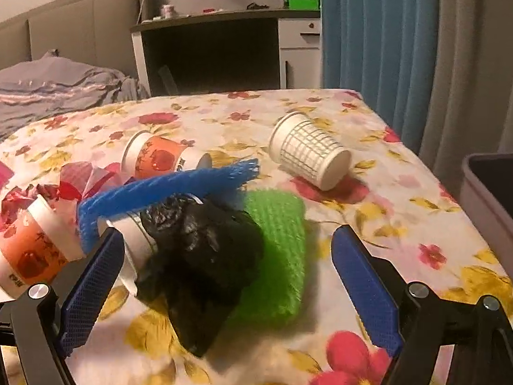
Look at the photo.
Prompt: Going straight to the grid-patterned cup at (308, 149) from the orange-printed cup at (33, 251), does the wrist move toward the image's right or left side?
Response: right

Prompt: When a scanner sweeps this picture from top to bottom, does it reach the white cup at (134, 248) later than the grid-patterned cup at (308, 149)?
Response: yes

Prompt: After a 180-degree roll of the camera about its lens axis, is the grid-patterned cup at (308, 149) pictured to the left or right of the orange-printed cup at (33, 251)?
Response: left

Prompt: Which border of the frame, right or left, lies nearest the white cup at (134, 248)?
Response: left

